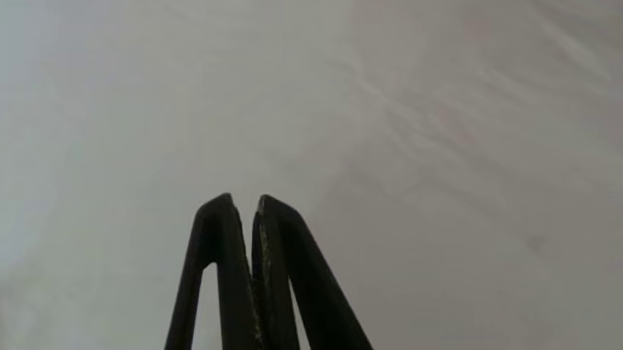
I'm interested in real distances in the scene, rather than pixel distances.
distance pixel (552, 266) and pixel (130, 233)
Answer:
5.6 inches
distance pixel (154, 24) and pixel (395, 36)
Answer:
3.7 inches
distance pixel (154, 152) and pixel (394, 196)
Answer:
3.5 inches
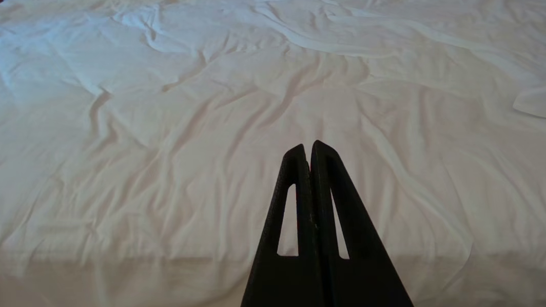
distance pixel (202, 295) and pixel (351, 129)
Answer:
11.2 inches
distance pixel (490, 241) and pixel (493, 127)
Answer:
7.4 inches
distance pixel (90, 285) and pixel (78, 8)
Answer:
31.3 inches
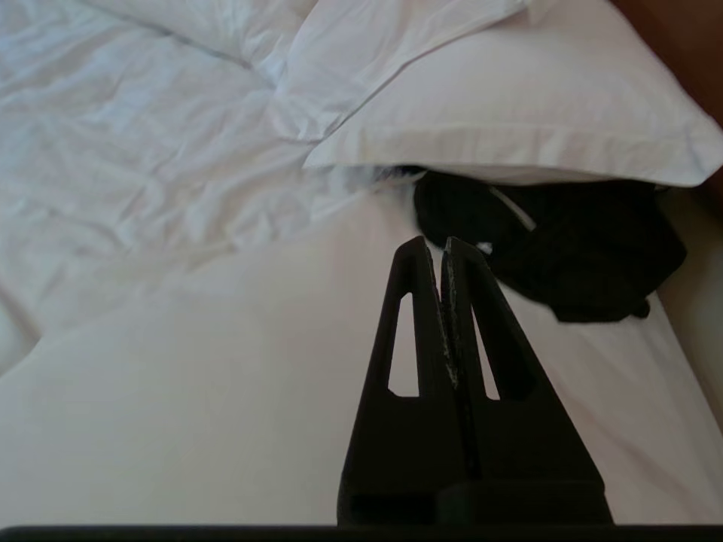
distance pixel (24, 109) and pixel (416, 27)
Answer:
18.9 inches
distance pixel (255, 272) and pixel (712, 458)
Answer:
21.9 inches
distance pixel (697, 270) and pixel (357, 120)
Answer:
22.1 inches
